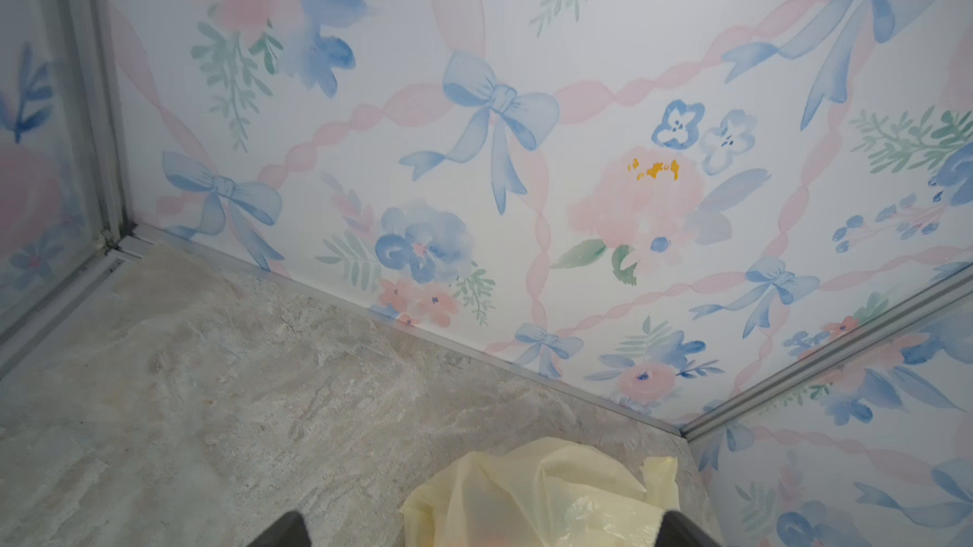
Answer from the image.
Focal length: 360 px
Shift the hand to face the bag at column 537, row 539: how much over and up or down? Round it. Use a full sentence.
The alignment correction needed for the bag at column 537, row 539 in the gripper's own frame is 2 inches right and 10 inches down.
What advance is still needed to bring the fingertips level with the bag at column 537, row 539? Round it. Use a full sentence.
The forward distance from the fingertips along the tool axis to the bag at column 537, row 539 is 7 inches.
